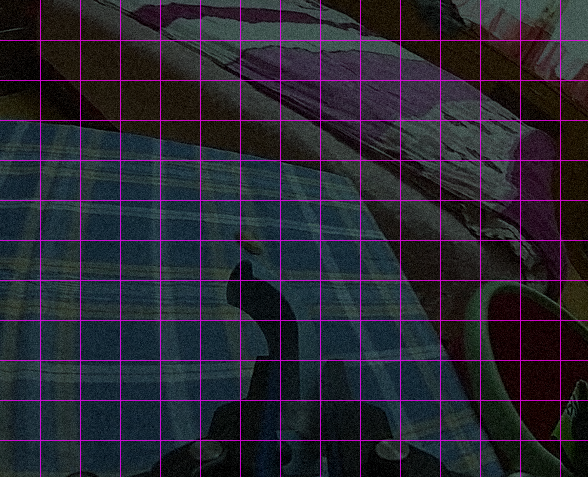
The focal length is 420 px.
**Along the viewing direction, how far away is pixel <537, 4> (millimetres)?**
2468 mm

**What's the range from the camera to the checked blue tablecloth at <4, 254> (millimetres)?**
248 mm

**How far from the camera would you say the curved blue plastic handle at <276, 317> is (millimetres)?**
139 mm

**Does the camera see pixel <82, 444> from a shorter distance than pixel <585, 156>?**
yep

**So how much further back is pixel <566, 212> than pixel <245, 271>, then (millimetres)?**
2300 mm

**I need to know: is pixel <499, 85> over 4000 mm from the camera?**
nope

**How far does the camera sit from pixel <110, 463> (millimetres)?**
182 mm

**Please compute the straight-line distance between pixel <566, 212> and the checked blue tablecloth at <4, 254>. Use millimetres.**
3035 mm

